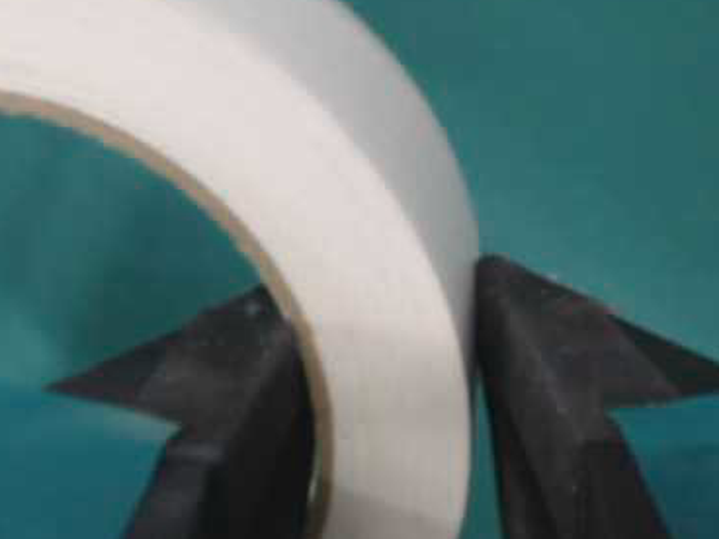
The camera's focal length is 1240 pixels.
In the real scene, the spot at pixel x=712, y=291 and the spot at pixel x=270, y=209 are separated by 22.6 cm, point to point.
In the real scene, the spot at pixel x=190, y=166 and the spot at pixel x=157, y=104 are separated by 0.7 cm, point to point.
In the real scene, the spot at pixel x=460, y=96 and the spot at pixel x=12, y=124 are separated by 13.8 cm, point to point.
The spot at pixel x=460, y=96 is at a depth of 33.2 cm.
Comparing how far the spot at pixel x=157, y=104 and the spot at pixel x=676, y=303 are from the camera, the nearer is the spot at pixel x=157, y=104.
